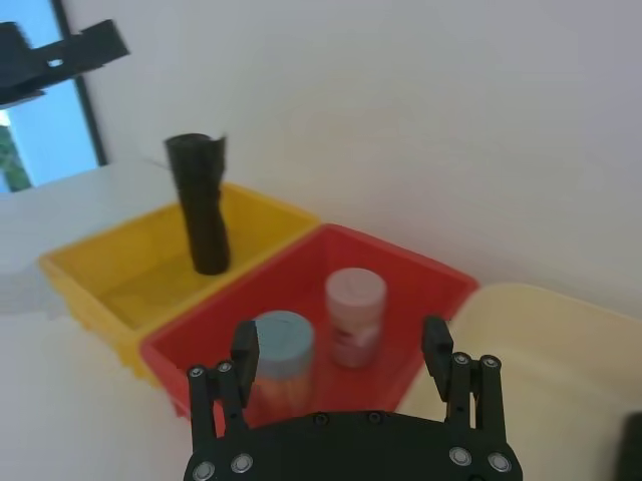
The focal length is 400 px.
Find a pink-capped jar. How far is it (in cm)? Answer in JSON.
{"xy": [355, 291], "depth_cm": 31.5}
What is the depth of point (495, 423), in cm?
12.5
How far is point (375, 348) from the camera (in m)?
0.339
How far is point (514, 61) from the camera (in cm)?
29.6
